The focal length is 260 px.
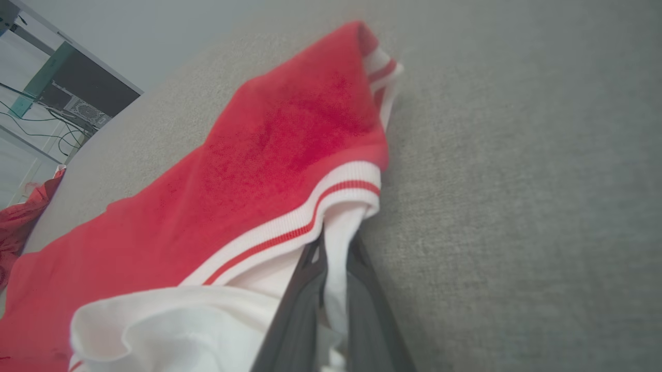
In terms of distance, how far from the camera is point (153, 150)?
0.237 metres

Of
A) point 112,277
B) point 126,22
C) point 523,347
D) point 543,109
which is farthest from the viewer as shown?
point 126,22

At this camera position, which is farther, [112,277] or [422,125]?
[112,277]

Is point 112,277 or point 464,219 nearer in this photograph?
point 464,219

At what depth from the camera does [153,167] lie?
0.217m

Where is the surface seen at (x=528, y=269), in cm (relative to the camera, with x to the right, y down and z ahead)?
(5.7, 2.5, 7.2)

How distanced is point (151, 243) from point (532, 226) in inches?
7.24

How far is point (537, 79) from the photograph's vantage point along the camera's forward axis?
0.093 meters

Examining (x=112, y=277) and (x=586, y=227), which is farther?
(x=112, y=277)

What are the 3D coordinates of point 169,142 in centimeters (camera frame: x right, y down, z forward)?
(-14.0, -3.7, 22.2)

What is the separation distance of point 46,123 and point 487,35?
194.8 centimetres

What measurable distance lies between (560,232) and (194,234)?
147 millimetres

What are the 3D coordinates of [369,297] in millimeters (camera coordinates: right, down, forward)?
(10, 30, 67)

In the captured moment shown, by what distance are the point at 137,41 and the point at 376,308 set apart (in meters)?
0.829

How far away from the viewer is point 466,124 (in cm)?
9.8

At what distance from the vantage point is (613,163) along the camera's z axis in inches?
2.84

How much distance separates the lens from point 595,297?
63 millimetres

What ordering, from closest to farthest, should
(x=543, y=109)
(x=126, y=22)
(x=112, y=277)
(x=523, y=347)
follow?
(x=523, y=347) < (x=543, y=109) < (x=112, y=277) < (x=126, y=22)

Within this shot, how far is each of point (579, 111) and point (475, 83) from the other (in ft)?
0.119

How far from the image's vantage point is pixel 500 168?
86mm

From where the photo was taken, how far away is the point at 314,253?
0.282ft

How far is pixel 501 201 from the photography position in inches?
3.23

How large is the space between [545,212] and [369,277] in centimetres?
5.7
